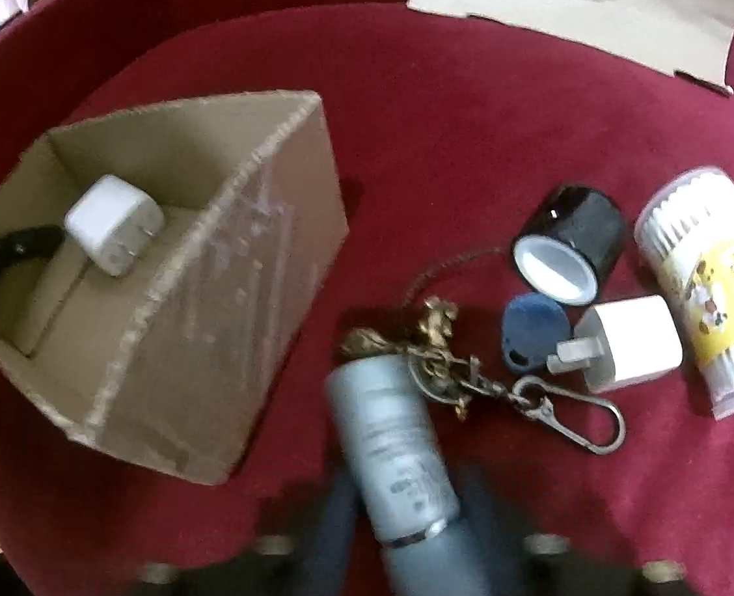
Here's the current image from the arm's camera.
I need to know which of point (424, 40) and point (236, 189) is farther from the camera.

Point (424, 40)

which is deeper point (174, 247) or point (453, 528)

Point (174, 247)

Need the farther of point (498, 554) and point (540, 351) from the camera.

Point (540, 351)

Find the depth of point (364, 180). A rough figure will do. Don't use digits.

Nineteen centimetres

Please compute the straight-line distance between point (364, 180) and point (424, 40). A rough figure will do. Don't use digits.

Eighteen centimetres

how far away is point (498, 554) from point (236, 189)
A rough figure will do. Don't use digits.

Ten centimetres

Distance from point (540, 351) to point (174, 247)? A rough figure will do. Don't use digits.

Eighteen centimetres

